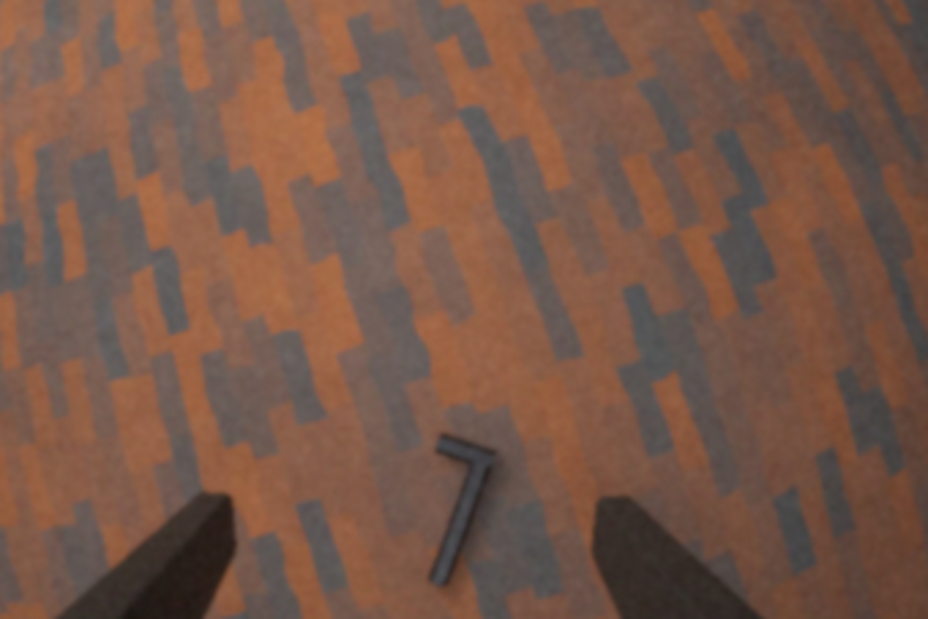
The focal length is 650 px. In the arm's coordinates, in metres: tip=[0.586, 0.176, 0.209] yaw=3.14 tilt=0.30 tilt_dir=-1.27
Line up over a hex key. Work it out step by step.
Hex key: pixel (462, 505)
Going straight down, the gripper lands at: (445, 478)
Error right in the picture ~ 0.007 m
Error up in the picture ~ -0.010 m
Picture right, in the arm's axes = (cos(yaw), sin(yaw)) = (cos(3.14), sin(3.14)) = (-1.000, 0.002)
Picture up, in the arm's axes = (-sin(yaw), cos(yaw)) = (-0.002, -1.000)
Move = error right * picture right + error up * picture up = 0.007 * (-1.000, 0.002) + (-0.010) * (-0.002, -1.000) = (-0.007, 0.010) m
New position = tip + move = (0.586, 0.176) + (-0.007, 0.010) = (0.579, 0.186) m
Distance to move = sqrt((-0.007)**2 + 0.010**2) = 0.012 m
Lined up already (within 0.02 m)? 0.012 < 0.02, so yes
